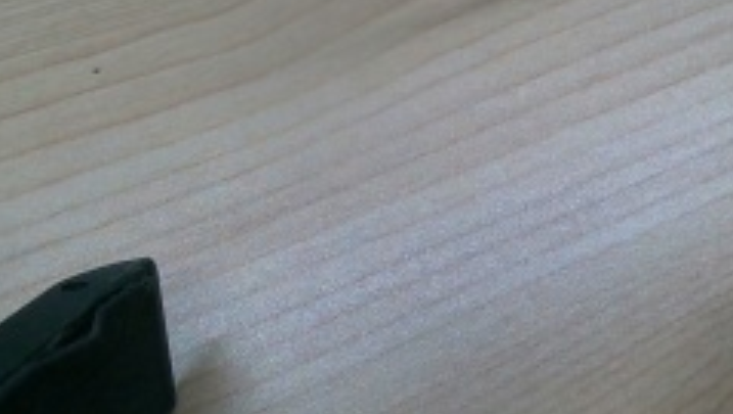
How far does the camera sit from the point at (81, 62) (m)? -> 0.132 m.
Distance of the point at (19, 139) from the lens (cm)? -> Close to 12.5 cm.
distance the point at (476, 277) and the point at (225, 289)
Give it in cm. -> That's roughly 4.0 cm.
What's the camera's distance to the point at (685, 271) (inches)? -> It's 4.0 in away.
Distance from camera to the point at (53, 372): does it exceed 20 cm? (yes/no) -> no
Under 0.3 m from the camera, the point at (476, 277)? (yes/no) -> yes
